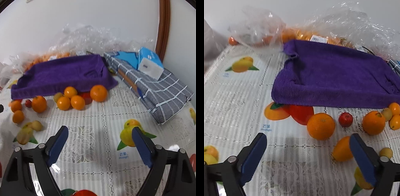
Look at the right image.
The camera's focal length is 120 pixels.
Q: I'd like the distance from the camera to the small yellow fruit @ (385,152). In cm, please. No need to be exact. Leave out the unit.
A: 14
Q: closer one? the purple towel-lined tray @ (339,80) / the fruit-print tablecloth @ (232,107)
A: fruit-print tablecloth
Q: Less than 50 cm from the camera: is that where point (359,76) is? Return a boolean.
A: true
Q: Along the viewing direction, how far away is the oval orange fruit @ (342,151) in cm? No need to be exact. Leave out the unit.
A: 14
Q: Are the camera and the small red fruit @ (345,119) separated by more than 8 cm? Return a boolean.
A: true
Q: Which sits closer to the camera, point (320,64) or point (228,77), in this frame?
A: point (228,77)
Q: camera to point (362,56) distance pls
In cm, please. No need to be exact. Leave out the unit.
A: 36
